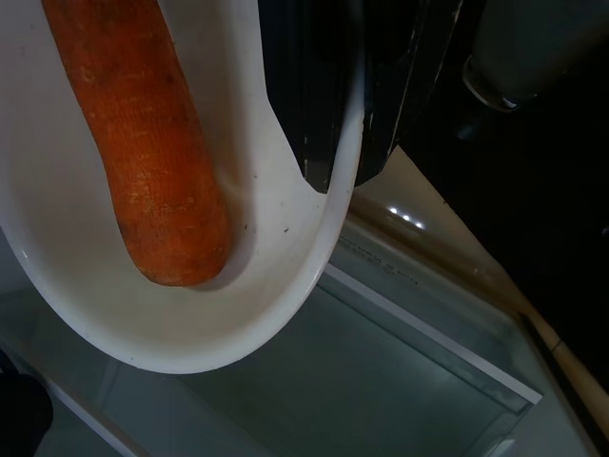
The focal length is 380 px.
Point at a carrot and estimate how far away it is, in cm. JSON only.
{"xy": [115, 45], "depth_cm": 11.3}
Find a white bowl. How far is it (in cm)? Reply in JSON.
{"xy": [58, 223], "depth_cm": 14.7}
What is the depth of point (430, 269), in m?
0.61
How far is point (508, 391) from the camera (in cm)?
38.1
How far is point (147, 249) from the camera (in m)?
0.13
